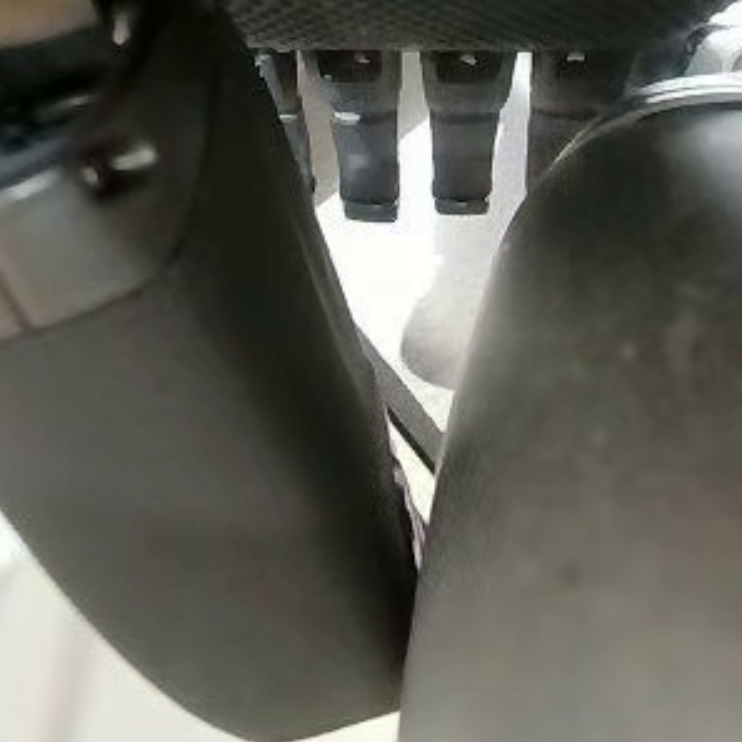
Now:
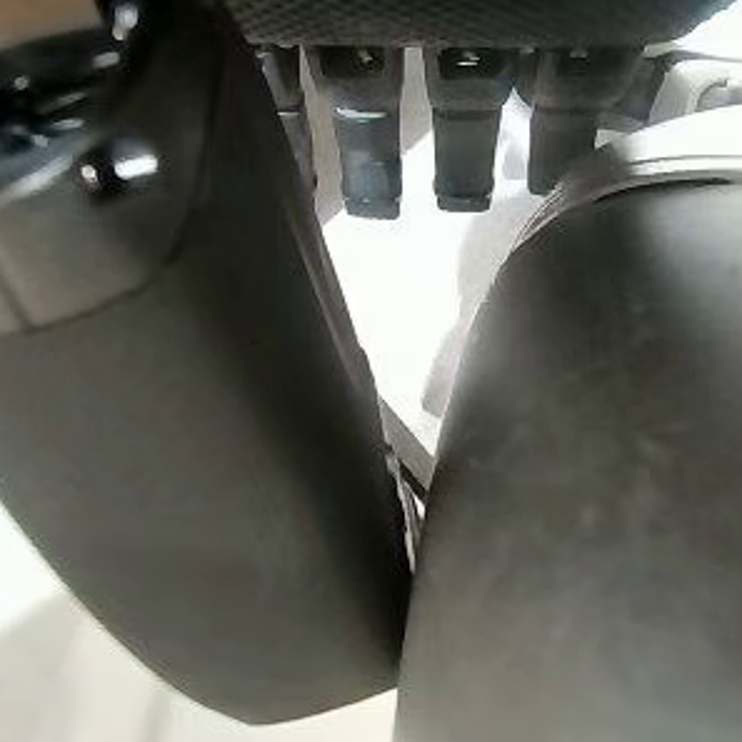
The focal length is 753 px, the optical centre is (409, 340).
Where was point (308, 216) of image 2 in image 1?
on the gripper
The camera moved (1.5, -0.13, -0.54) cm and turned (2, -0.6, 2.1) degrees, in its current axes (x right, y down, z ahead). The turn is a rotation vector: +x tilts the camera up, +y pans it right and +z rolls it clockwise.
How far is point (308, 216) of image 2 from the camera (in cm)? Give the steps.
In image 1: it moves with the camera, so can't triangulate
Estimated depth ≈ 6.5 cm
